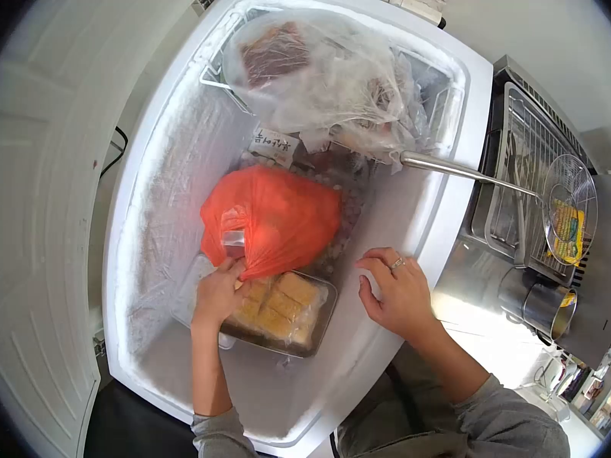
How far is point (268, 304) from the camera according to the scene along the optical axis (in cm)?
48.4

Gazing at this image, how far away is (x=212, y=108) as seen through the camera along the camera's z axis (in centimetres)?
38.2

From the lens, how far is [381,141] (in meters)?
0.282

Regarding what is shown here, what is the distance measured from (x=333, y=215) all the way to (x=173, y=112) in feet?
1.239

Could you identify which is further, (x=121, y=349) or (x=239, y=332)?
(x=239, y=332)

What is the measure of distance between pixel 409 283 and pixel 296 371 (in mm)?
466

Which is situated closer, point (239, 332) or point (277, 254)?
point (277, 254)

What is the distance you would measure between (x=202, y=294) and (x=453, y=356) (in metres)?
0.412

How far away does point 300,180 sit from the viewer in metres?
0.477

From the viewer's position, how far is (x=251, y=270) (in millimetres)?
426

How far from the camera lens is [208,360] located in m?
0.310

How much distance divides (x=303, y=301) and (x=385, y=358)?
0.234 meters

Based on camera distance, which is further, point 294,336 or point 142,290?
point 294,336

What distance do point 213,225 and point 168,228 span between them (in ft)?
0.315

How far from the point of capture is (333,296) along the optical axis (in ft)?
1.792

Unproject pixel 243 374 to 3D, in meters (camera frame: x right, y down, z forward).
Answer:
(-0.197, 0.455, 0.613)

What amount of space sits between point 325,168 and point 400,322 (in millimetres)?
573

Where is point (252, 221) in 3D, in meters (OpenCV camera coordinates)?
(-0.097, -0.014, 0.422)

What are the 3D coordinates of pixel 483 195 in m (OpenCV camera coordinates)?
(0.304, -0.057, 0.314)

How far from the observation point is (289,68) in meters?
0.252

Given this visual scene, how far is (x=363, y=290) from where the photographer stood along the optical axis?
0.965 feet
